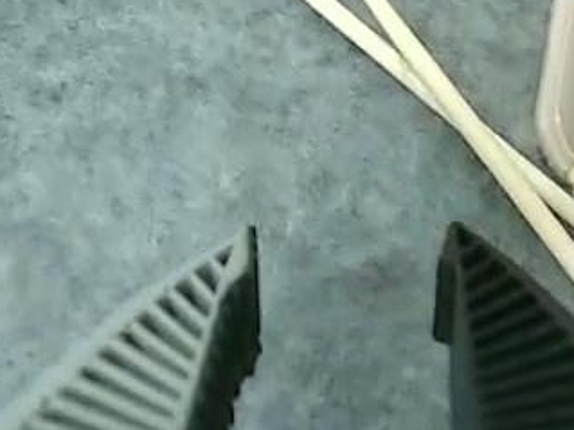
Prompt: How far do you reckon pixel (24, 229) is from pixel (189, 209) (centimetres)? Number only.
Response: 3.6

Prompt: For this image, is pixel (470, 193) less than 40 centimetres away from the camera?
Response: yep

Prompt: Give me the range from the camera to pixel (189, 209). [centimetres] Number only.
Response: 18.9

